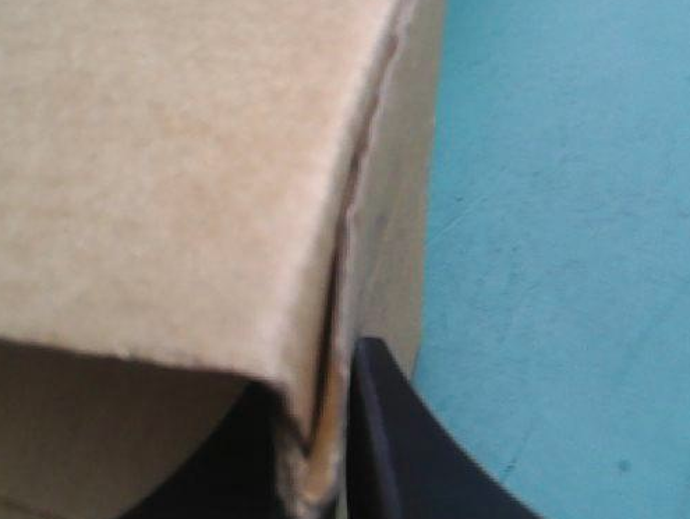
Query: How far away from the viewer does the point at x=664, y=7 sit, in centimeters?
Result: Its depth is about 32.9 cm.
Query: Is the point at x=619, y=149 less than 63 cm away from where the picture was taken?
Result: Yes.
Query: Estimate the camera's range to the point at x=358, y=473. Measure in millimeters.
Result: I'd say 94 mm.
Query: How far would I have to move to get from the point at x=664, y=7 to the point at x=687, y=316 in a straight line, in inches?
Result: About 6.1 in.
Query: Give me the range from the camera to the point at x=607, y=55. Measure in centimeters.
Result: The camera is 32.0 cm from the point at x=607, y=55.
